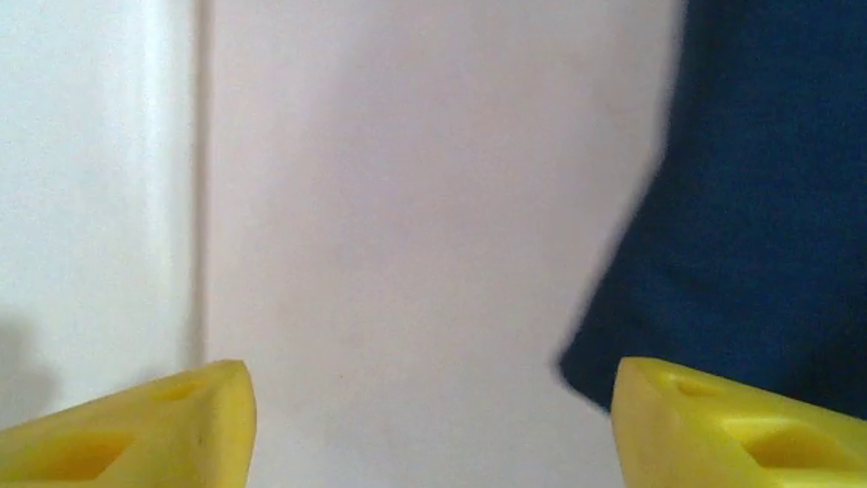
Operator: Robot, how far forward along the gripper's pointing direction is the navy shirt at [784, 111] from your fingertips?
Robot: approximately 61 millimetres
Operator: How do I reposition the tool tip sideways and up or down so it's aimed at the navy shirt at [784, 111]?
Robot: right: 82 millimetres; up: 25 millimetres
